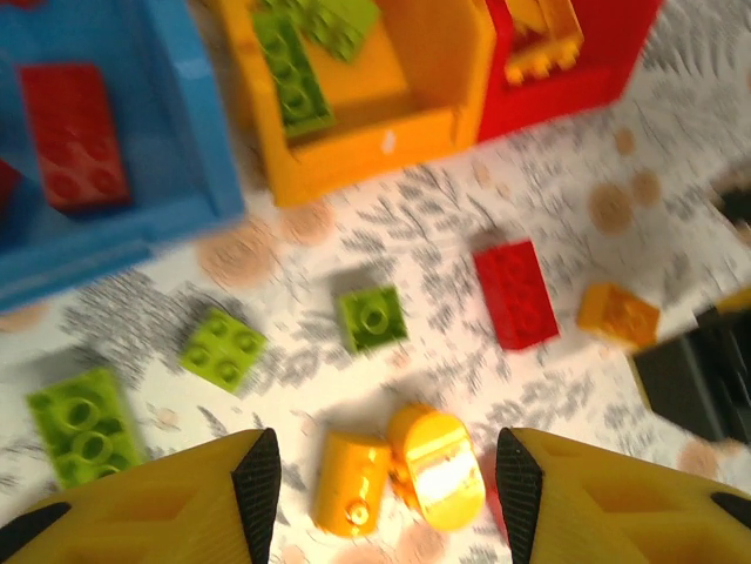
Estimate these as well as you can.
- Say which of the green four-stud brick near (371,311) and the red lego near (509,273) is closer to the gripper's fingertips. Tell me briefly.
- the green four-stud brick
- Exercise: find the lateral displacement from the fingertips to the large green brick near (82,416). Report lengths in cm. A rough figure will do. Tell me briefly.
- Roughly 13 centimeters to the left.
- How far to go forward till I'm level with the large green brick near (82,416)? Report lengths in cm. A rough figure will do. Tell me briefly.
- Still 9 centimeters.
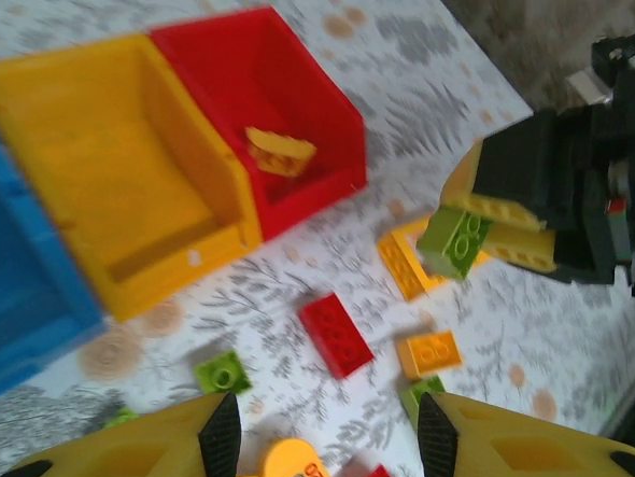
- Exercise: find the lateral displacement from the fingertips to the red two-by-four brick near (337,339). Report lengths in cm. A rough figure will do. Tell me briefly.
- Roughly 1 centimeter to the right.
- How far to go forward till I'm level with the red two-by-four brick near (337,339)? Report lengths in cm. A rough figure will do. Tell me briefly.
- Still 20 centimeters.
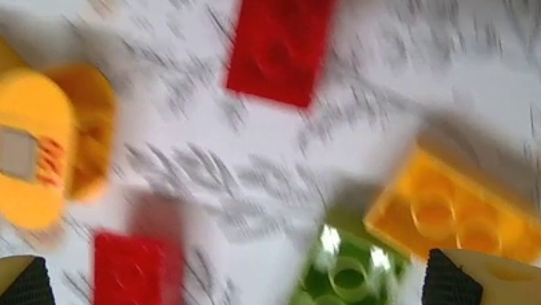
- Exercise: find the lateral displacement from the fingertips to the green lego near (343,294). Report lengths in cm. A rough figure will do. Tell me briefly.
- Roughly 4 centimeters to the right.
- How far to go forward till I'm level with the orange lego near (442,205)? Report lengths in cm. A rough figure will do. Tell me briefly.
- Still 6 centimeters.
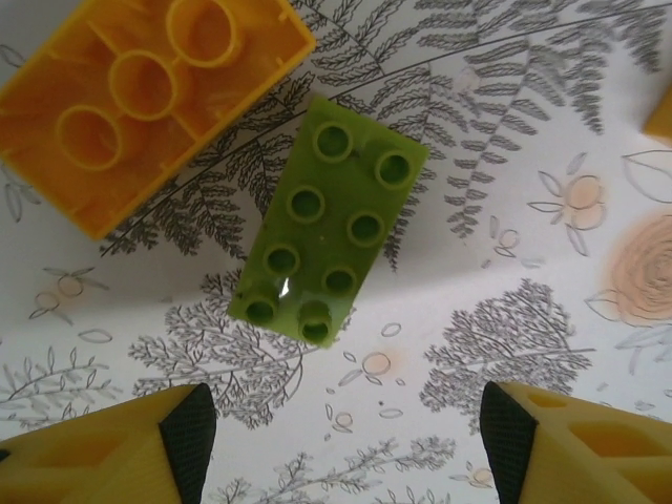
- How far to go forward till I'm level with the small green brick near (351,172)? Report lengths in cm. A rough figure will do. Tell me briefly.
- Still 3 centimeters.
